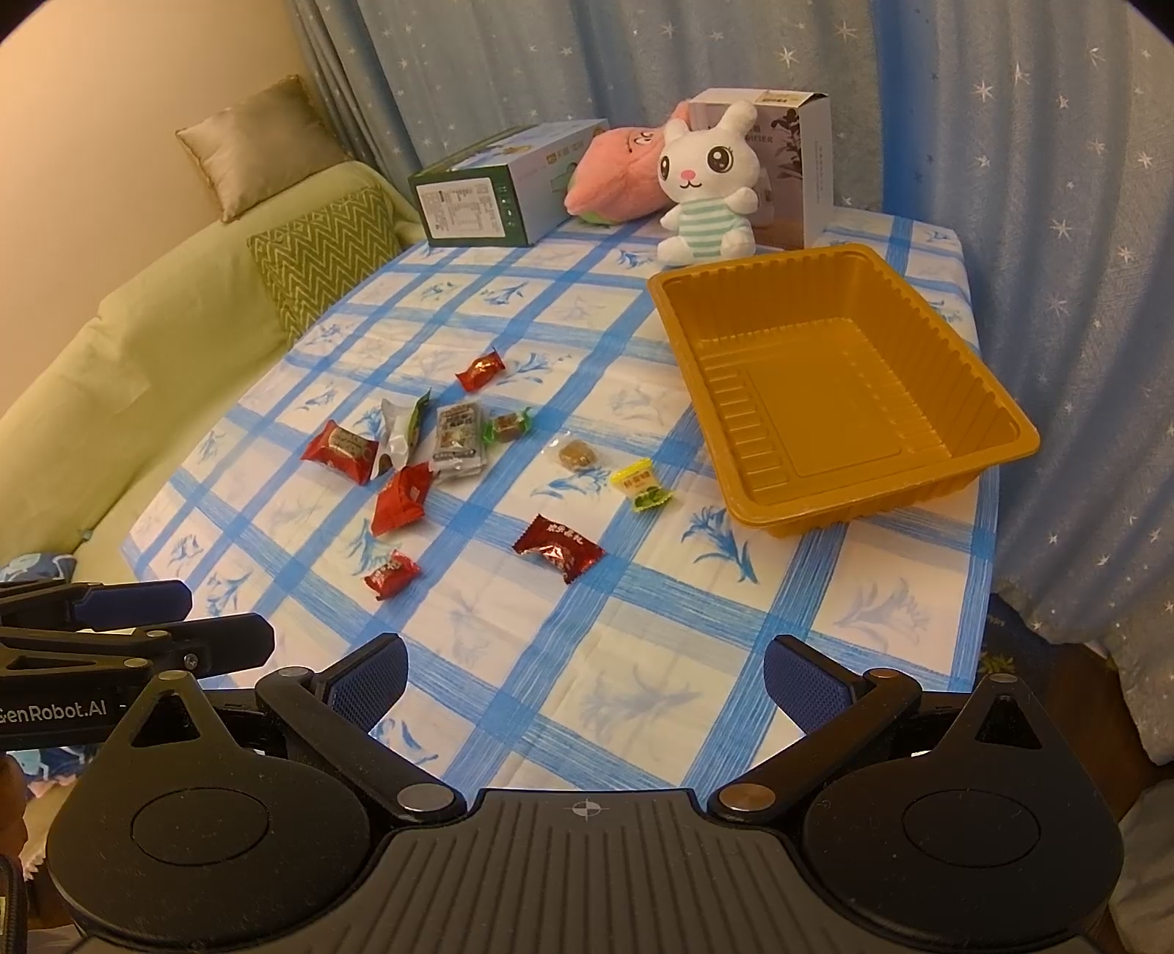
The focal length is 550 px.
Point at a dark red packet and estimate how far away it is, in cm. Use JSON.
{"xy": [548, 538], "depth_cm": 36.3}
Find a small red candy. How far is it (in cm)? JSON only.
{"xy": [486, 365], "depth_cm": 50.3}
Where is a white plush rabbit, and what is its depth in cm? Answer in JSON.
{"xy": [706, 166], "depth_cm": 47.6}
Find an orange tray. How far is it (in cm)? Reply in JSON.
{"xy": [841, 402], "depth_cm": 39.7}
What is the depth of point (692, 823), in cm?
5.3
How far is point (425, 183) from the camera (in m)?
0.68
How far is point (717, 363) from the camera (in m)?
0.45
